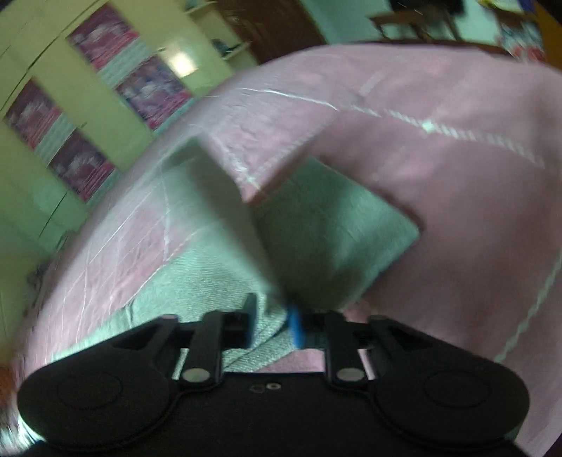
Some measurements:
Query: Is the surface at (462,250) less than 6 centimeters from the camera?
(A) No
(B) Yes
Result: A
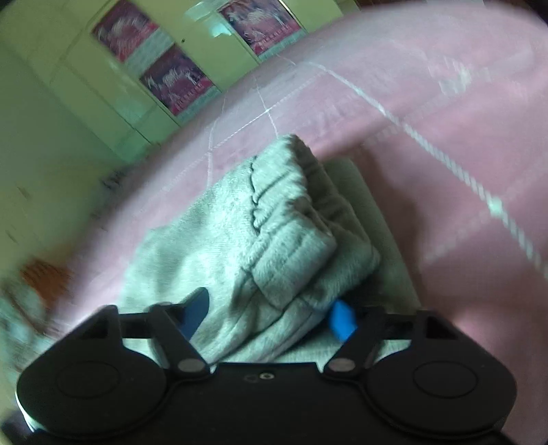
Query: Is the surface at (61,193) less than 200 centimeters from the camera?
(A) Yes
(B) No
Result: A
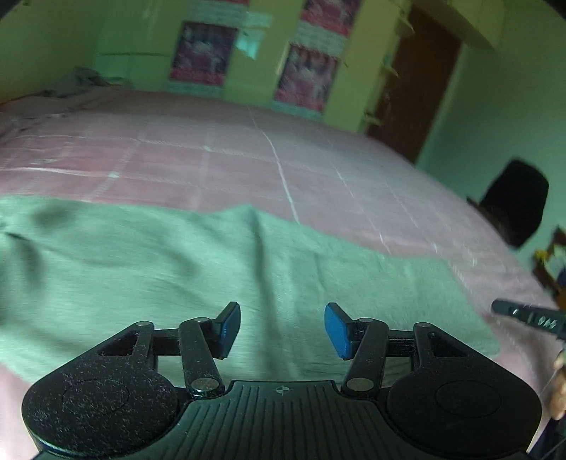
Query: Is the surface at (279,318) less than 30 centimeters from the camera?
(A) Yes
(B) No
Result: A
